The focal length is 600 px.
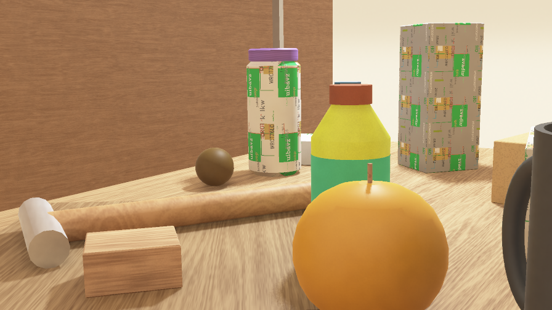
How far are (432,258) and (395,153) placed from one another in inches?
23.47

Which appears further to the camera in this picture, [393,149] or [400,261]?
[393,149]

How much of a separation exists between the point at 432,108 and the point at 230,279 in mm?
413

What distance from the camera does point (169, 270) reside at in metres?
0.363

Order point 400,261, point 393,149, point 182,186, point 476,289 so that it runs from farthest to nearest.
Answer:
point 393,149 → point 182,186 → point 476,289 → point 400,261

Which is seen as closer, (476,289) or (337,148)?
(476,289)

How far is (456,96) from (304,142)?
19.7 centimetres

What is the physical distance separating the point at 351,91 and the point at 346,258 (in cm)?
15.4

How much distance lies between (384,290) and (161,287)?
14.9 cm

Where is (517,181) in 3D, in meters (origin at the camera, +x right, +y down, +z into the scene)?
(0.107, 0.012, 0.264)

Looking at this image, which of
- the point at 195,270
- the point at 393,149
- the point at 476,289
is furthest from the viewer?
the point at 393,149

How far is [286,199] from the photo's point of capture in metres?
0.529

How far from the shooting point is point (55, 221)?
0.432 meters

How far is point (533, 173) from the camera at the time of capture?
0.211 meters

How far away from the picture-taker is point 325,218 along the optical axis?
11.47 inches

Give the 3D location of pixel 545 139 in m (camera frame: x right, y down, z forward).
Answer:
(0.090, -0.005, 0.199)

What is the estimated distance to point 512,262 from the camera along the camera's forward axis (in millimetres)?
272

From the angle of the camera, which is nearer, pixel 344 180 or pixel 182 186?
pixel 344 180

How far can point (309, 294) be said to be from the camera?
0.300 meters

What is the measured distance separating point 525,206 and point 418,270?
0.056 m

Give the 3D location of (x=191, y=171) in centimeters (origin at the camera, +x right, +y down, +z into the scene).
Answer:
(-10.6, 2.1, 75.4)

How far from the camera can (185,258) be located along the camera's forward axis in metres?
0.423

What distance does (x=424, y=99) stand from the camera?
710 millimetres
